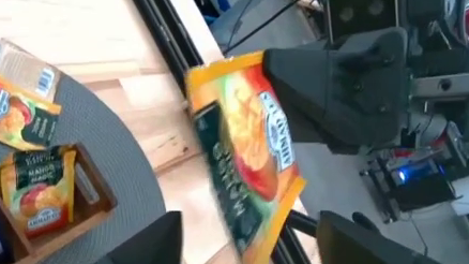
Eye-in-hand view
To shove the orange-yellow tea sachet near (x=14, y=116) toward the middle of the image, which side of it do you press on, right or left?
left

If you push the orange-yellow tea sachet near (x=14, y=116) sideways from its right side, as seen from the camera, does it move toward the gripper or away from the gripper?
away from the gripper

